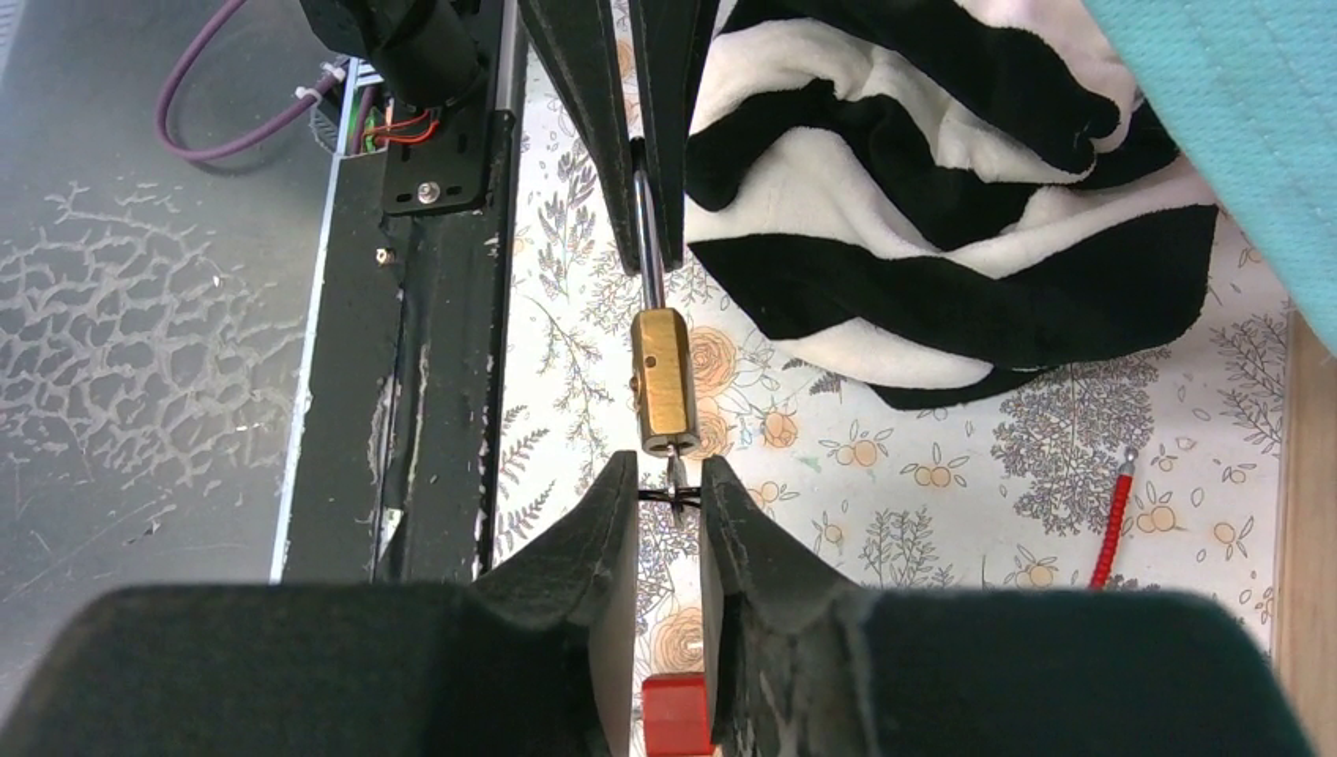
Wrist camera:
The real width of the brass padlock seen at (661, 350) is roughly 1.1 centimetres.
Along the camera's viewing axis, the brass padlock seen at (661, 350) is 13.3 centimetres out.
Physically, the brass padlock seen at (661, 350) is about 2.9 centimetres in length.
